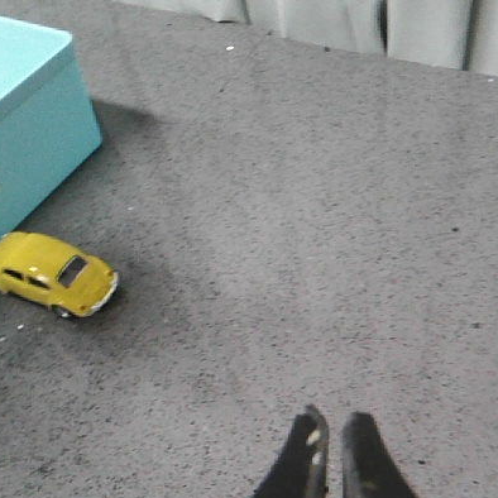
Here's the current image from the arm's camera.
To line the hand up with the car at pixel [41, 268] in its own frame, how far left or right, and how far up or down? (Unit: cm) 20 cm to the left, then 7 cm down.
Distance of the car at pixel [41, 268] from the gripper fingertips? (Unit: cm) 38 cm.
